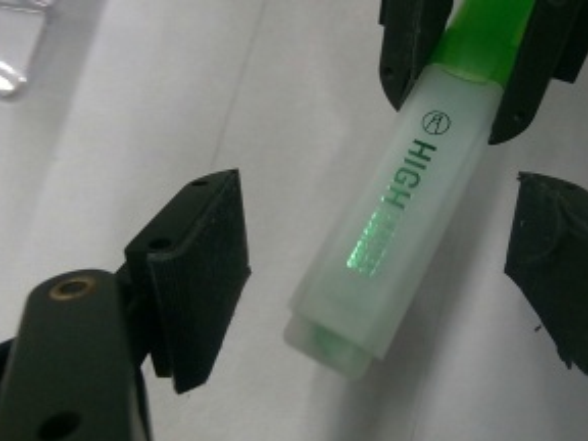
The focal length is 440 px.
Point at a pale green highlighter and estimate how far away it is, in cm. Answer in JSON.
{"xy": [360, 282], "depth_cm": 10.3}
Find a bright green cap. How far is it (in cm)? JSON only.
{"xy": [480, 43], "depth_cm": 11.5}
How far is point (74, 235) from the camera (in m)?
0.171
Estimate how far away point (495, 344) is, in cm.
13.7
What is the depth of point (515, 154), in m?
0.146
